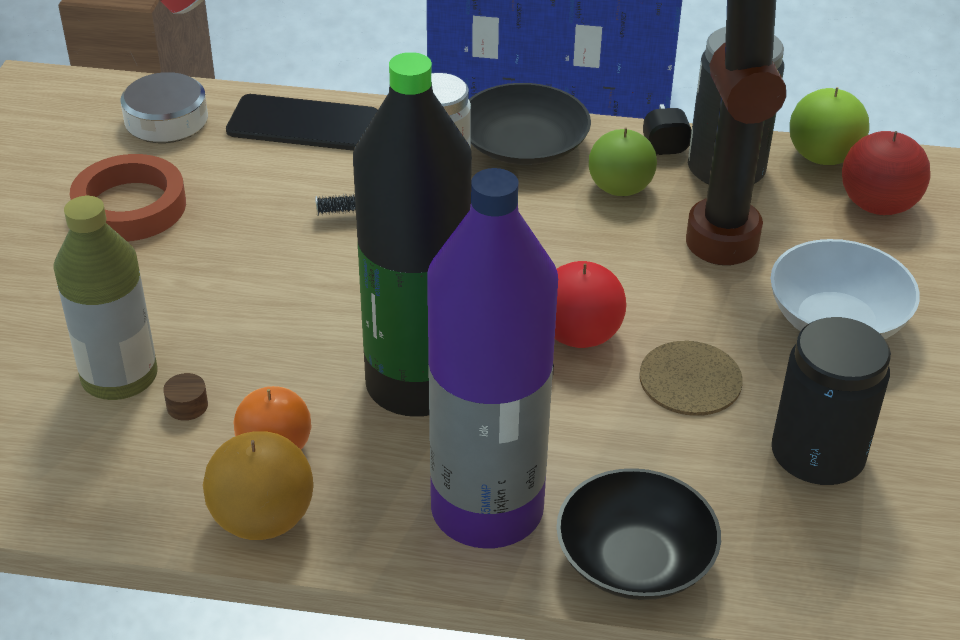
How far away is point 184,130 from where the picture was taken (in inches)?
58.72

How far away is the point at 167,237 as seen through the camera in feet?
4.547

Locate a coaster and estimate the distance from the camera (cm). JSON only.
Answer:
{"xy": [691, 378], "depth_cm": 124.9}

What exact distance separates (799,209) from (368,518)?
1.823 feet

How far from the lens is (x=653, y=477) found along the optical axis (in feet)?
3.713

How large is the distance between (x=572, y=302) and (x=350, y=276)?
227 mm

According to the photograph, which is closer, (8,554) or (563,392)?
(8,554)

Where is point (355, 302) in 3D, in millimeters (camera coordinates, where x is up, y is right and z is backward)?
(16, -111, -1321)

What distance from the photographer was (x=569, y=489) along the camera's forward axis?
3.807 feet

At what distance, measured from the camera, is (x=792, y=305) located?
1312mm

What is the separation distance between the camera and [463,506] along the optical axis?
3.574 ft

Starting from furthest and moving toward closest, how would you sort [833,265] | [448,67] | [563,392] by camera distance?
[448,67] → [833,265] → [563,392]

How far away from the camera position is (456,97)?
138.2 centimetres

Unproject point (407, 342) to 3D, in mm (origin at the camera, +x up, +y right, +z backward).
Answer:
(-18, -57, -1161)

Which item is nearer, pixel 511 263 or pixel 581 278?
pixel 511 263

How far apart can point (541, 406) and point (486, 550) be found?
0.141 metres

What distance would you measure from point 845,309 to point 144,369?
24.09 inches

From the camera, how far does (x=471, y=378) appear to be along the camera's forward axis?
3.276 feet

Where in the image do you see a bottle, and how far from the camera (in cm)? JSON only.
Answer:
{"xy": [490, 370], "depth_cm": 99.0}
